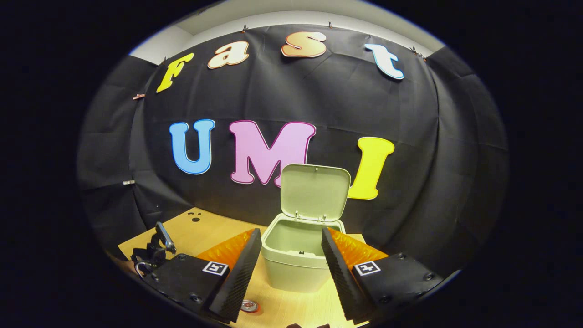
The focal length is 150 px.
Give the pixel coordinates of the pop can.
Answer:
(248, 305)

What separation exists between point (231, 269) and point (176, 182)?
0.889 metres

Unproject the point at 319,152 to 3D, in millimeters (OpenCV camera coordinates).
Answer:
(102, -69, 533)

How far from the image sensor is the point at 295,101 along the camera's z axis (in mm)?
490

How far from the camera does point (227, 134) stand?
553 mm

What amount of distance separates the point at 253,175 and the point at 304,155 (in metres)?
0.231

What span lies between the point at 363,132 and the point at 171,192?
45.37 inches

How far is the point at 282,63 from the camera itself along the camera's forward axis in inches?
17.58

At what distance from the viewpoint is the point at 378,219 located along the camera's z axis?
1.948 ft

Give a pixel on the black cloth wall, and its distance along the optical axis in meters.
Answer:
[318, 104], 0.483 meters

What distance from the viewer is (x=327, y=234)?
13.1cm

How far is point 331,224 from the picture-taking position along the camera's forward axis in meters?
0.396

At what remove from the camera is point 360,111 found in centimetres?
46.7

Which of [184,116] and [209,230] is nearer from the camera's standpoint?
[184,116]

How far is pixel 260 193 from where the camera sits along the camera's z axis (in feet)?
2.065

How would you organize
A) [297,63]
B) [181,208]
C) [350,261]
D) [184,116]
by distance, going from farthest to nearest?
1. [181,208]
2. [184,116]
3. [297,63]
4. [350,261]

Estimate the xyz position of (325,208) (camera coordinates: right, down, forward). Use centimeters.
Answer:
(9.7, 12.9, 40.4)

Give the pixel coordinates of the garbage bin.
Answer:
[298,259]

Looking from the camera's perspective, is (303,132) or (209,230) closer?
(303,132)

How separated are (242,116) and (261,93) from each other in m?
0.127
